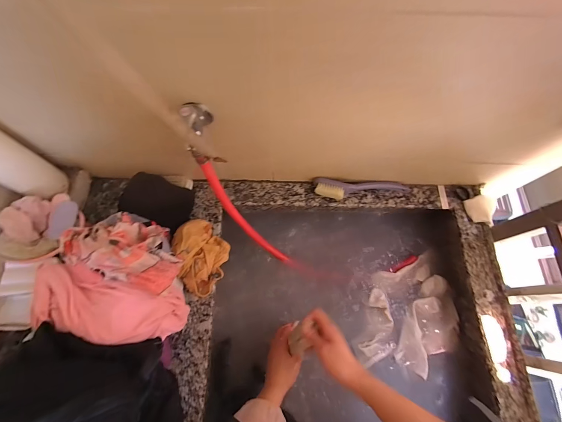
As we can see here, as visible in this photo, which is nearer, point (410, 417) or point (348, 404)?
point (410, 417)

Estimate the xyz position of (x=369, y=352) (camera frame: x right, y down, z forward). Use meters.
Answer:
(0.207, 0.331, 0.652)

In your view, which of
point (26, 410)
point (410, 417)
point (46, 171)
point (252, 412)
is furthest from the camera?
point (46, 171)

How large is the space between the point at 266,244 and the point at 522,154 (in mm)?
569

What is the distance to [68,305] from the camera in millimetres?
396

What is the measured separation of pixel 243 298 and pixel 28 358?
0.40 metres

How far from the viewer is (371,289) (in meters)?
0.70

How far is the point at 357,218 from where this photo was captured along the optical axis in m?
0.76

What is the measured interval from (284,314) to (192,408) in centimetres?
26.4

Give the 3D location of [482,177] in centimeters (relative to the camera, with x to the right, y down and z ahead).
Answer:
(47.0, -7.8, 64.8)

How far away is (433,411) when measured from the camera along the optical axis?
0.62 metres

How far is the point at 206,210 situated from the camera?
0.64 m

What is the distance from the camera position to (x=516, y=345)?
54.6cm

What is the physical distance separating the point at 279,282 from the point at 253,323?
113 millimetres

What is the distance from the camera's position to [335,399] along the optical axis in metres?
0.62

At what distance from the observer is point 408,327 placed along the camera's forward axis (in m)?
0.67

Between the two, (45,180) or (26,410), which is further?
(45,180)

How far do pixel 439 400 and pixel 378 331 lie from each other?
189mm

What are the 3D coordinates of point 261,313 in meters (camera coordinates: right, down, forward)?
(-0.046, 0.250, 0.677)

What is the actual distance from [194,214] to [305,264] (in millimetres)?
297

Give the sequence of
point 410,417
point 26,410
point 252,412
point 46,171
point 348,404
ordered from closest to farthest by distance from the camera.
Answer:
point 26,410 < point 410,417 < point 252,412 < point 46,171 < point 348,404

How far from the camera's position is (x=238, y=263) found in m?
0.70

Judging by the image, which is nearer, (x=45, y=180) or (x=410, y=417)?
(x=410, y=417)
